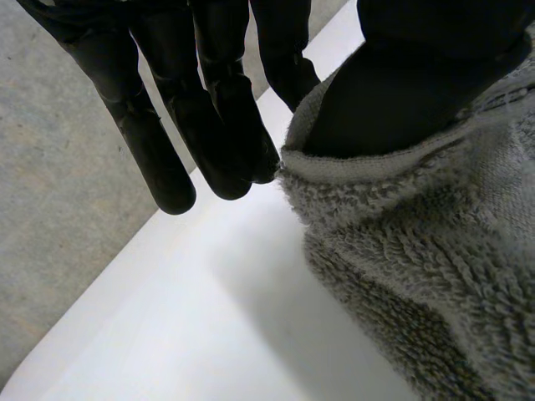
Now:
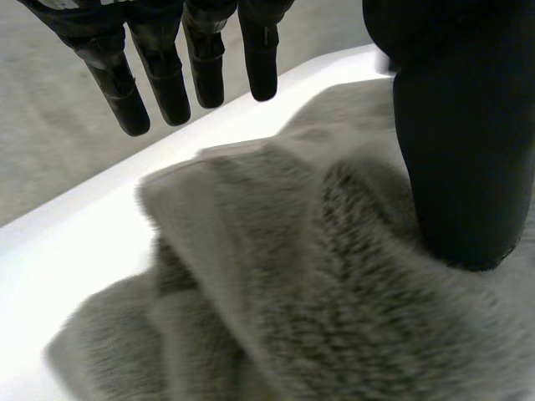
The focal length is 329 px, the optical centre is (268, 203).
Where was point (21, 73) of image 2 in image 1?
out of view
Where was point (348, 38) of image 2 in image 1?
out of view
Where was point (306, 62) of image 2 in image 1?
out of view
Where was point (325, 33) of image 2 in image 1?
out of view
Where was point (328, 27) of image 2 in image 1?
out of view
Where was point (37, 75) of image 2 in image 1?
out of view
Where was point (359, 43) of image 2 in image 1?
out of view
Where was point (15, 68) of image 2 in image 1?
out of view
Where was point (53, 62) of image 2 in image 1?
out of view
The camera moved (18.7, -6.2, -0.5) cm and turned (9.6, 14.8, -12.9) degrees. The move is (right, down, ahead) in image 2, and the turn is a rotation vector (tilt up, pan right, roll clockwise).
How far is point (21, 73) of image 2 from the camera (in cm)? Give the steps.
Same point in image 1: out of view, so can't triangulate
Depth by eye ≈ 48.9 cm
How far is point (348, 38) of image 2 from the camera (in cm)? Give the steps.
Same point in image 1: out of view, so can't triangulate
Depth by eye ≈ 94.9 cm
